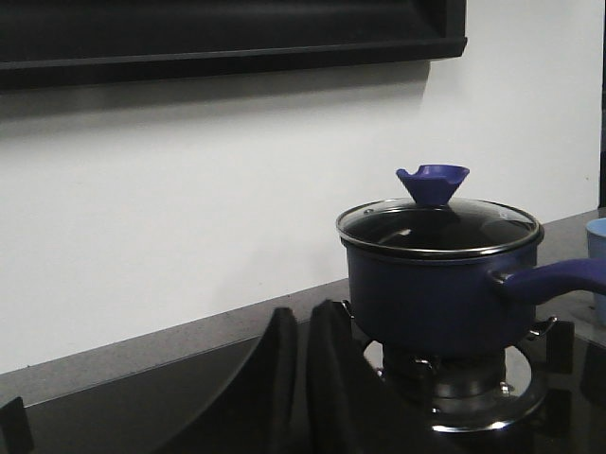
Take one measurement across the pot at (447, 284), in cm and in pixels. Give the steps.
True size ≈ 15.5 cm
Opposite edges: (458, 167), (490, 352)
Size in pixels = √((490 − 458)² + (352 − 167)²) = 188 px
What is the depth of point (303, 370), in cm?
10.4
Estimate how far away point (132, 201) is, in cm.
55.1
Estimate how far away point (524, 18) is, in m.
0.721
